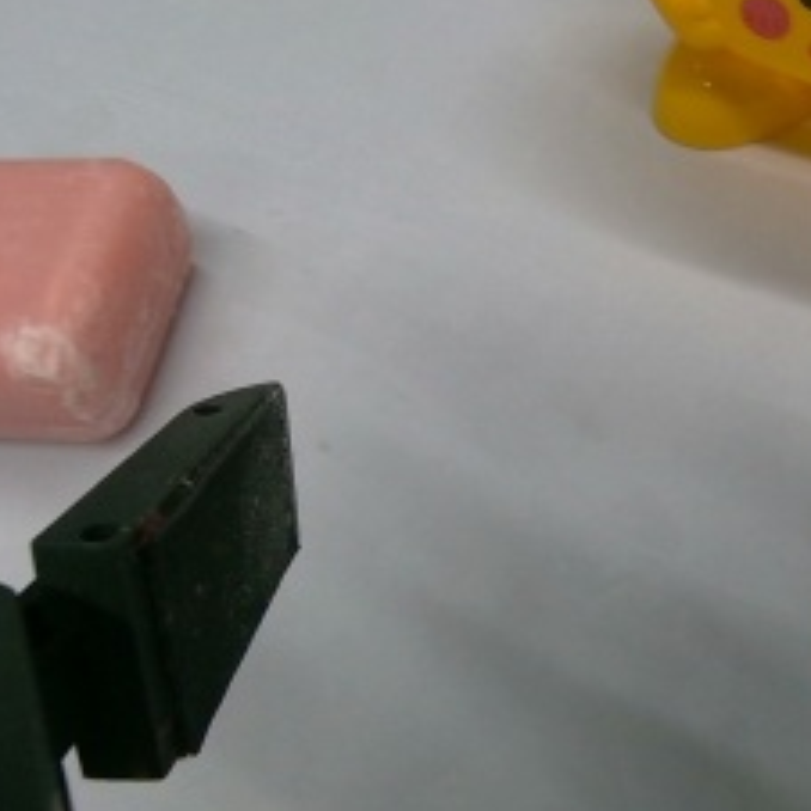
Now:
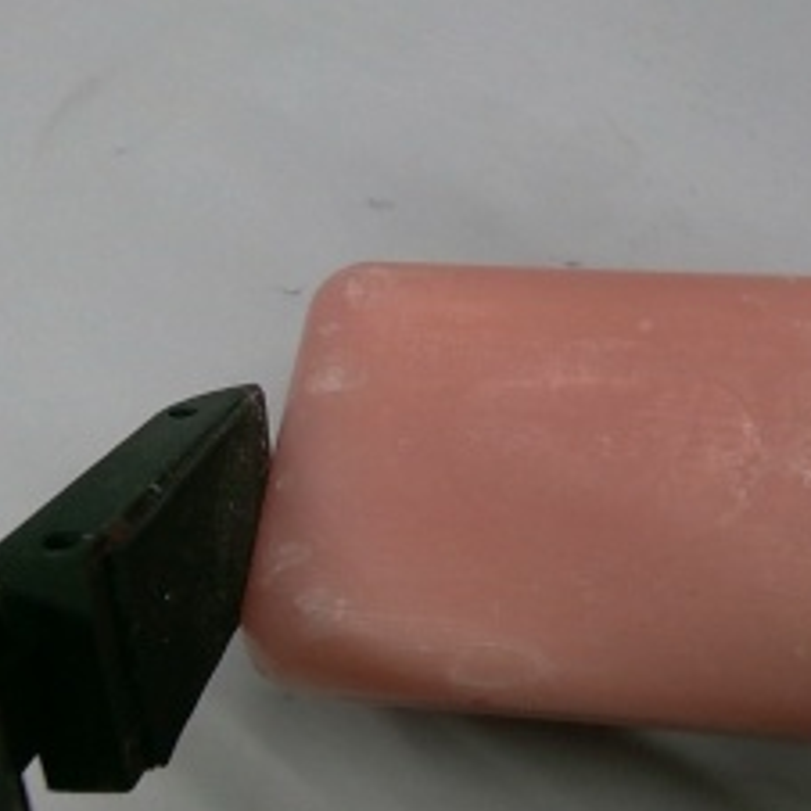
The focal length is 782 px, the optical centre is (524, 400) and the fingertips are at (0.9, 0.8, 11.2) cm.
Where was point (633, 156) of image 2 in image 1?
[109, 120]
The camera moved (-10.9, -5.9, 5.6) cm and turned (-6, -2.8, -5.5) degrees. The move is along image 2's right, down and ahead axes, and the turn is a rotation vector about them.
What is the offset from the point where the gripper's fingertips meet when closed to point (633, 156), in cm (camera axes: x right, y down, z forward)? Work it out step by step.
In image 1: (109, 120)
Lens distortion: small
Corrected for the turn = (109, 120) rotated by (6, 2.8, 5.5) degrees = (172, -6)
Parallax in x = 172 - 633 = -461 px
Pixels from centre = 172 - 524 = -352 px
Depth = (focal length * move right - pixels from centre * move ahead) / parallax = (782 * (-10.9) - (-352) * 5.6) / (-461) = (-8523.8 - (-1971.2)) / (-461) = -6552.6 / (-461) = 14.2 cm
Right of the camera = (x - centre x) * depth / focal length = (633 - 524) * 14.2 / 782 = 2.0 cm
Down from the camera = (y - centre y) * depth / focal length = (156 - 400) * 14.2 / 782 = -4.4 cm
From the fingertips = (right, down, depth) - fingertips = (2.0, -4.4, 14.2) - (0.9, 0.8, 11.2) = (1.1, -5.2, 3.0) cm
Between the fingers? no
